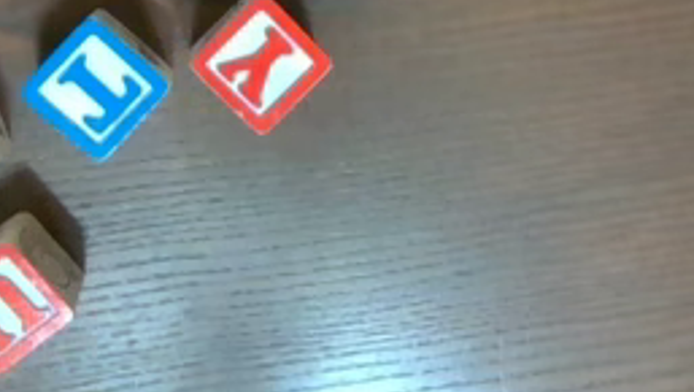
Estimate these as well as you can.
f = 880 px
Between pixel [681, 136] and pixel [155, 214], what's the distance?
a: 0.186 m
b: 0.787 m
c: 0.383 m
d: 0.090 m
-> a
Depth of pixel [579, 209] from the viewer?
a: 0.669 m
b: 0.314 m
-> b
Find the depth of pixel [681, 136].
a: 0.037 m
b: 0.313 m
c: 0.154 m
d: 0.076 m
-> b
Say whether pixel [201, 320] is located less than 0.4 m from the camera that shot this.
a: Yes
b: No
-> a
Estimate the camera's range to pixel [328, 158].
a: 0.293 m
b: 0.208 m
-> a
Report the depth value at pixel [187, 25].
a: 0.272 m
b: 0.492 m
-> a
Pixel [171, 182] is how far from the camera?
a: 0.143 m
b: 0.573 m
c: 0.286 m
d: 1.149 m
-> c
